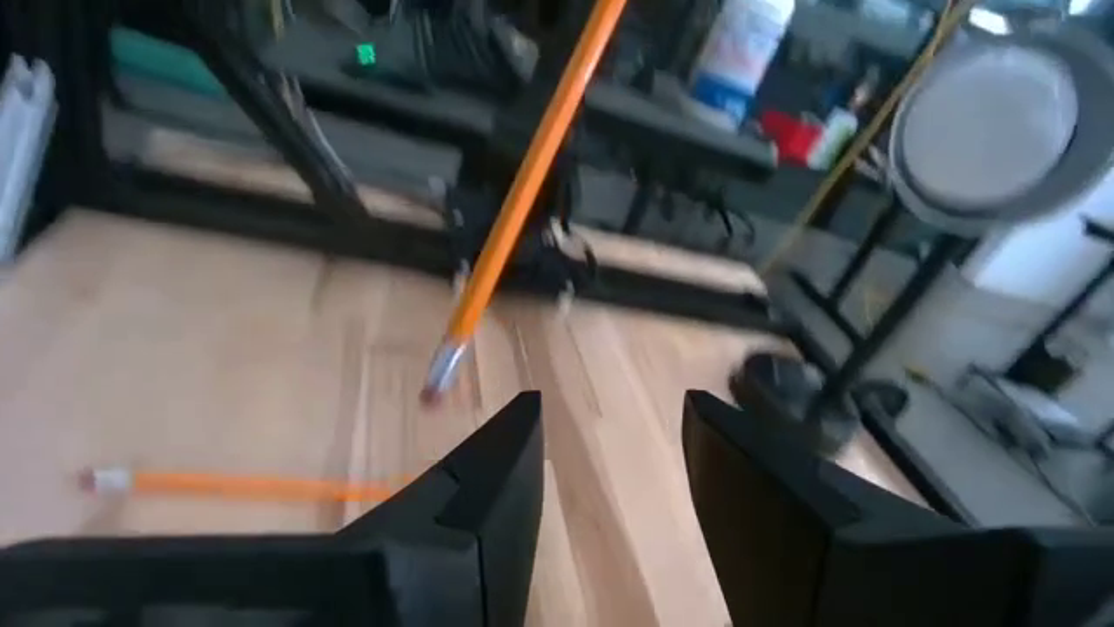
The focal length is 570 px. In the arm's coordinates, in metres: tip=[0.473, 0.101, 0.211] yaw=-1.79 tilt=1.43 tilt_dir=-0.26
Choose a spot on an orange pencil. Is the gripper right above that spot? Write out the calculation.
Orange pencil: at (101, 479)
Going straight down, the gripper lands: below the picture
Offset right in the picture ≈ -0.190 m
Offset up in the picture ≈ 0.110 m
Picture right, in the arm's axes = (cos(yaw), sin(yaw)) = (cos(-1.79), sin(-1.79)) = (-0.217, -0.976)
Picture up, in the arm's axes = (-sin(yaw), cos(yaw)) = (0.976, -0.217)
Move = offset right · picture right + offset up · picture up = -0.190 · (-0.217, -0.976) + 0.110 · (0.976, -0.217) = (0.149, 0.162) m
Goal = tip + move = (0.473, 0.101) + (0.149, 0.162) = (0.622, 0.263) m
Distance to move = √(0.149² + 0.162²) = 0.220 m
Lined up (within 0.02 m)? 0.220 ≥ 0.02, so no
